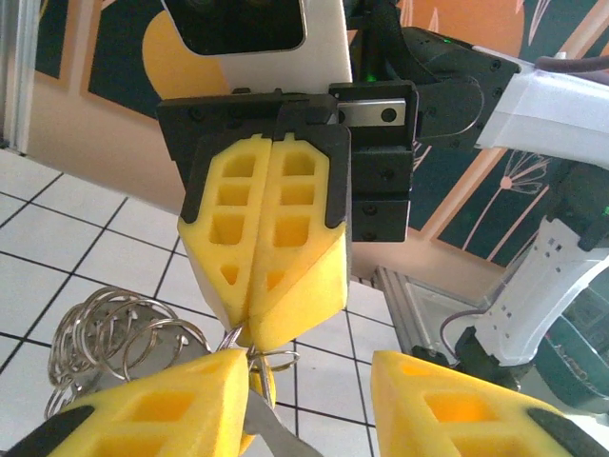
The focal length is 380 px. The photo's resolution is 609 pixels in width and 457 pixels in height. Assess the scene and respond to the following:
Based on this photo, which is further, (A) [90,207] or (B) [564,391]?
(B) [564,391]

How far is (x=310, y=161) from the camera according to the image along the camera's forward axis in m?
0.121

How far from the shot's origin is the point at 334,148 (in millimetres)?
120

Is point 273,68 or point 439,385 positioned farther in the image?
point 273,68

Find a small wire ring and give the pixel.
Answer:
(274, 360)

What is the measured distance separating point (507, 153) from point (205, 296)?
0.727m

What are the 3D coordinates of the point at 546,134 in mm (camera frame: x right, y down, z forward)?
(173, -68, 264)

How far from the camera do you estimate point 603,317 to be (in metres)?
0.883

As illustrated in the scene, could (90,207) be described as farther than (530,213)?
No

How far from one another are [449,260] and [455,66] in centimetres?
67.9

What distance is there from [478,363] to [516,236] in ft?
1.335

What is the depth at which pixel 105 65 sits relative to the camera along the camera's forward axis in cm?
58.2

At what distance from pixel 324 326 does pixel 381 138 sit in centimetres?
47.3

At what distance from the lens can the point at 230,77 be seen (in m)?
0.149

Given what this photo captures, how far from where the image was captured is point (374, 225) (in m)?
0.169

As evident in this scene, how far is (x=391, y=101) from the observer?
0.145 meters

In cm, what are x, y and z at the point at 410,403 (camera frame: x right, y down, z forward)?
(1.9, 3.0, 6.6)

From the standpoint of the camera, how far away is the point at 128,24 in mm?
554
